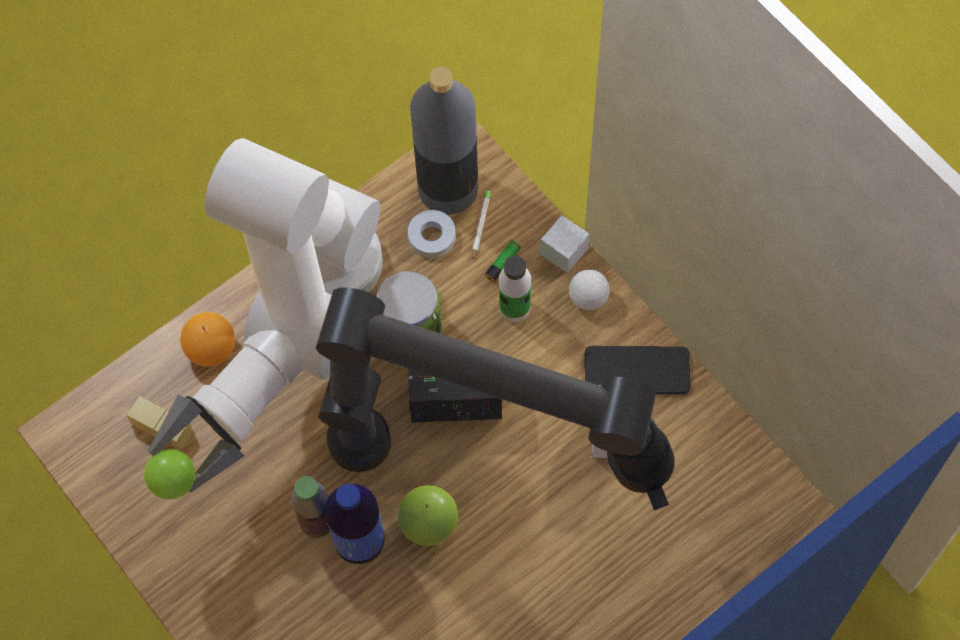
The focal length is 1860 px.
Query: For this image, determine the depth of the bottle near (445, 143). Give it in meters. No need to be exact. Format: JSON
Result: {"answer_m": 2.5}
Query: If I drew a straight line from the surface at (415, 514) to the bottle near (445, 143), how long would it be? Give it in meters. No need to be exact. Format: JSON
Result: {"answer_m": 0.5}
Query: is the surface at (369, 450) further away than 1.6 meters from cam
Format: JSON
Result: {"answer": true}
Query: Camera distance of the surface at (593, 282)? Give it in meters. No need to be exact. Format: JSON
Result: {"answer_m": 2.6}
Query: Depth of the surface at (415, 514) from the viewer? Give it in meters. No need to be exact. Format: JSON
Result: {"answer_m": 2.4}
Query: Give me the depth of the surface at (690, 598). Give it in meters. No need to be exact. Format: JSON
Result: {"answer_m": 2.5}
Query: For the log: distance between the surface at (329, 414) and the surface at (593, 282)? Give it in meters. No need to be exact. Format: JSON
Result: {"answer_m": 0.4}
Query: Looking from the camera, how much further away is the surface at (236, 27) than the surface at (329, 414)? Give it in meters. No need to be exact. Format: JSON
Result: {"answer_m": 1.4}
